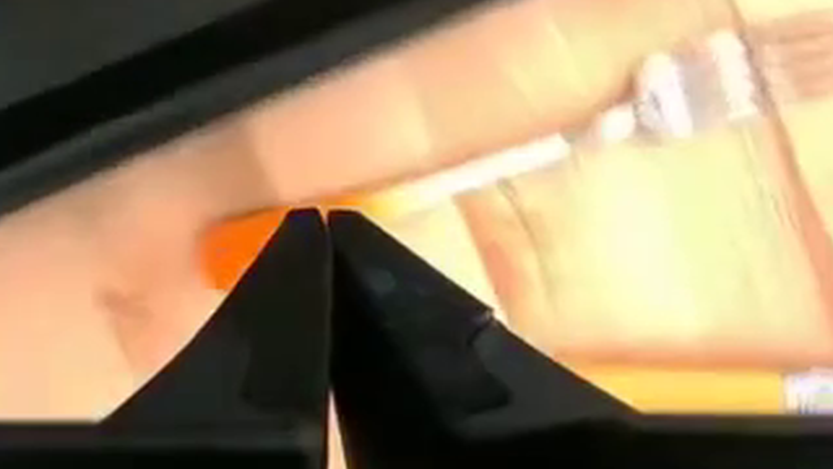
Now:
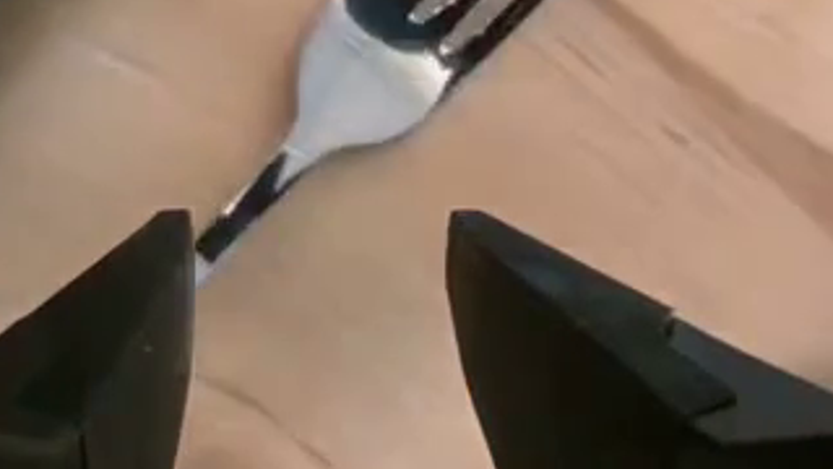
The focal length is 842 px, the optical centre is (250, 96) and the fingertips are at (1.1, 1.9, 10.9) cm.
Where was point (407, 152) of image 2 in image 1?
[663, 150]
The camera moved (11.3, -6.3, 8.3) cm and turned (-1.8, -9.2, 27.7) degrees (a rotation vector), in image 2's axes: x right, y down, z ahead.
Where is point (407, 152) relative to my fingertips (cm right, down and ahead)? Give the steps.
Same point in image 1: (663, 150)
Lens distortion: small
Corrected for the turn = (663, 150) rotated by (1.8, 9.2, -27.7) degrees = (811, -124)
Parallax in x = 811 - 407 = 404 px
Pixels from centre = 811 - 250 = 561 px
Depth = (focal length × move right - pixels from centre × move ahead) / parallax = (842 × 11.3 - 561 × 8.3) / 404 = (9514.6 - 4656.3) / 404 = 4858.3 / 404 = 12.0 cm
Right of the camera = (x - centre x) × depth / focal length = (407 - 250) × 12.0 / 842 = 2.2 cm
Down from the camera = (y - centre y) × depth / focal length = (152 - 96) × 12.0 / 842 = 0.8 cm
Offset = (right, down, depth) - fingertips = (2.2, 0.8, 12.0) - (1.1, 1.9, 10.9) = (1.1, -1.1, 1.1) cm
Between the fingers? maybe
